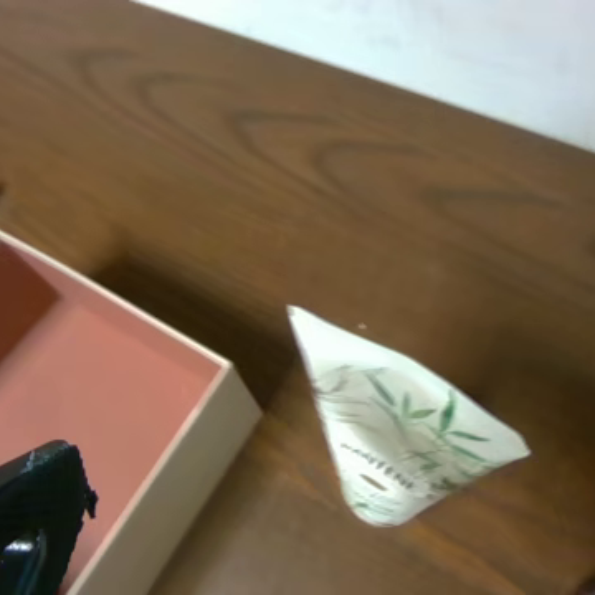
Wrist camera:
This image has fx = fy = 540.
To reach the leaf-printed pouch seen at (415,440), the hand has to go right.
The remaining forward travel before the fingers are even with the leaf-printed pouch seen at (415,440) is 6.6 cm.
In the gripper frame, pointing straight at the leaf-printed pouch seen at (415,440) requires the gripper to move down.
